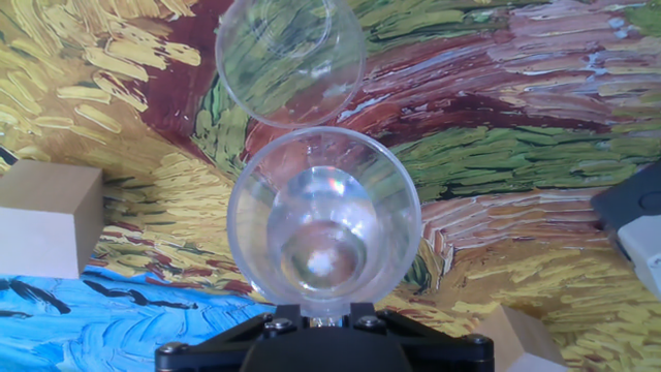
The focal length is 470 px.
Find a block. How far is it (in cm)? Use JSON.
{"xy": [46, 216], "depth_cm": 30.6}
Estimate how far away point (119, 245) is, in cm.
39.6
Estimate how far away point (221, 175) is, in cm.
37.0
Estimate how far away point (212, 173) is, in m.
0.368
